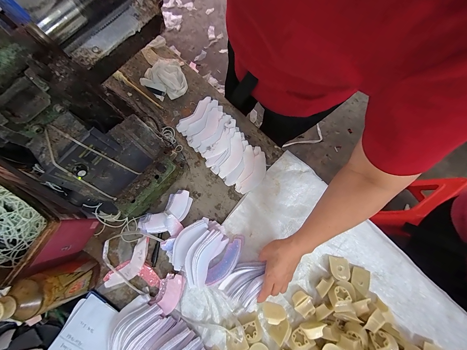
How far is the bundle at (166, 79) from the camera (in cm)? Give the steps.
Edge pixels: (139, 79), (186, 80)
True span: about 12.5 cm
Apparent span = sqrt((186 - 139)^2 + (80 - 79)^2) = 47 px
Focal length: about 200 px
Depth = focal length * true span / apparent span = 200 * 12.5 / 47 = 53.2 cm
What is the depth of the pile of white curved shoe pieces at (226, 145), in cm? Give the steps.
Edge pixels: (193, 112), (258, 185)
True span: about 24.6 cm
Apparent span = sqrt((258 - 193)^2 + (185 - 112)^2) = 98 px
Depth = focal length * true span / apparent span = 200 * 24.6 / 98 = 50.2 cm
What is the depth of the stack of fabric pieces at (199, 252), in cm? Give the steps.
Edge pixels: (222, 226), (189, 286)
True span: about 15.1 cm
Apparent span = sqrt((222 - 189)^2 + (286 - 226)^2) = 68 px
Depth = focal length * true span / apparent span = 200 * 15.1 / 68 = 44.4 cm
